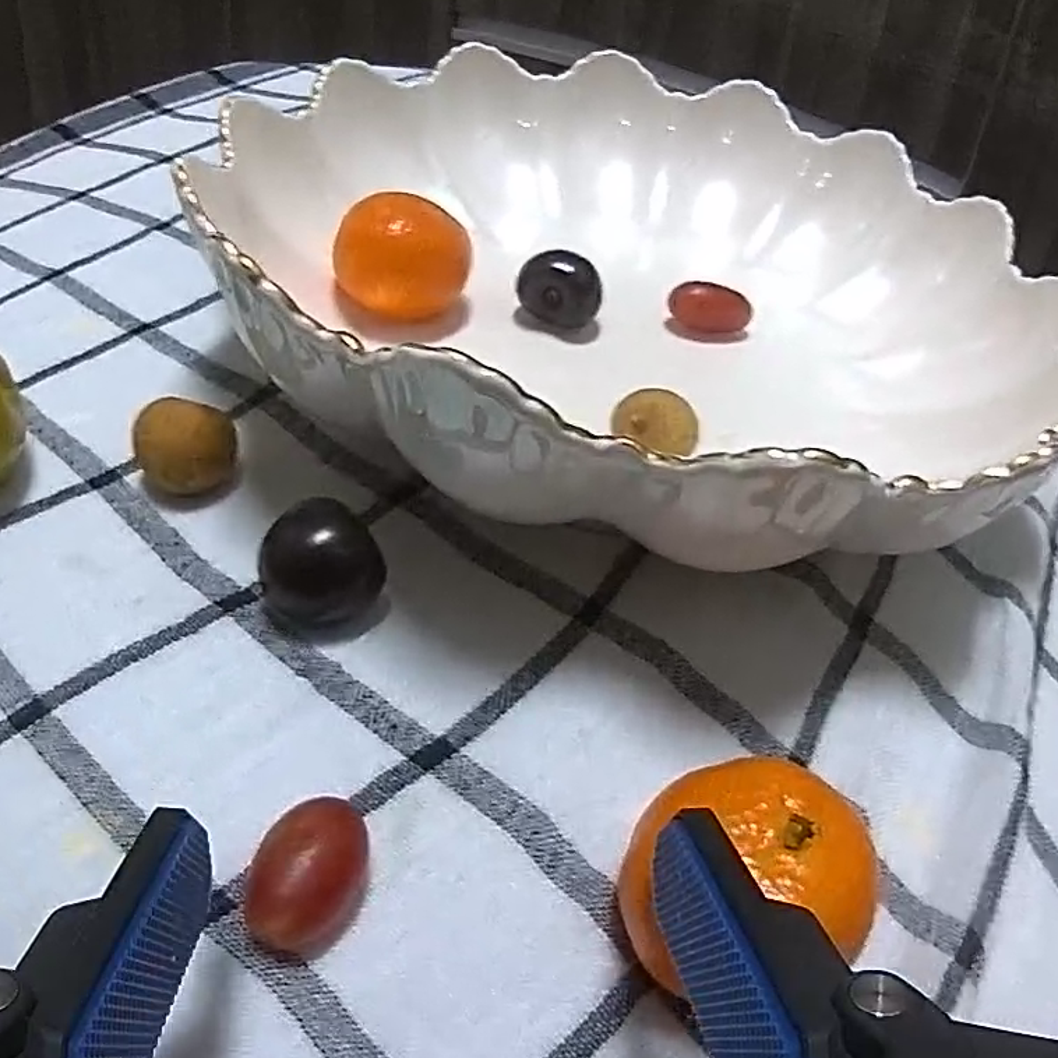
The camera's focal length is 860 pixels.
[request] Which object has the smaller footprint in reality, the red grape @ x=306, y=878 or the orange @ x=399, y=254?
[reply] The red grape
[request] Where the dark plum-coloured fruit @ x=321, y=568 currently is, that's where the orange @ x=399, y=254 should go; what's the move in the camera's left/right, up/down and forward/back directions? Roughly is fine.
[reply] Left: 1 centimetre, down: 10 centimetres and back: 6 centimetres
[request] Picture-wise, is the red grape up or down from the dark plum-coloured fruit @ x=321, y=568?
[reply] Down
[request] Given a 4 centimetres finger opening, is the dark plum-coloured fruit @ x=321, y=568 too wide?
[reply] No
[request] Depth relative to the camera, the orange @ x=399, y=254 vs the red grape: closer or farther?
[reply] Farther
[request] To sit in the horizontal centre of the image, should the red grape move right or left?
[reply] Right
